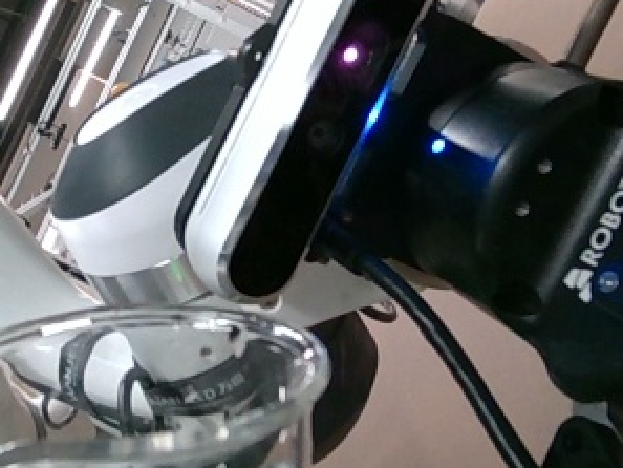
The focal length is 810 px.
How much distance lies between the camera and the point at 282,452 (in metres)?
0.110

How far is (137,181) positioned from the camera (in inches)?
11.18

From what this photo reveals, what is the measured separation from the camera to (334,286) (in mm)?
240

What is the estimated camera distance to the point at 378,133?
8.63 inches

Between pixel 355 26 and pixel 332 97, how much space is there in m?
0.017

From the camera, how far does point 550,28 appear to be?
102.6 cm

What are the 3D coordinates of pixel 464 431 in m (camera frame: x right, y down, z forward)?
(0.136, 0.177, 0.766)

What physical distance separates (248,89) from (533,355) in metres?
0.554

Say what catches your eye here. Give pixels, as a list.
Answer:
- beaker (135, 466)

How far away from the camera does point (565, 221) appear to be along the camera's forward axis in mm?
197

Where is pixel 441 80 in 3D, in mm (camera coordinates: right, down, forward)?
(35, -41, 221)

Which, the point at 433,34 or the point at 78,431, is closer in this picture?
the point at 78,431

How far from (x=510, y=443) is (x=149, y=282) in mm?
157

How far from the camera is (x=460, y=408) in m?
0.798

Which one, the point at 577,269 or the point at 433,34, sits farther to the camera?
the point at 433,34

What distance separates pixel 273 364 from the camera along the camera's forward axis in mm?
133

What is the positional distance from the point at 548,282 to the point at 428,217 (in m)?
0.034

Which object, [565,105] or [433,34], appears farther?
[433,34]
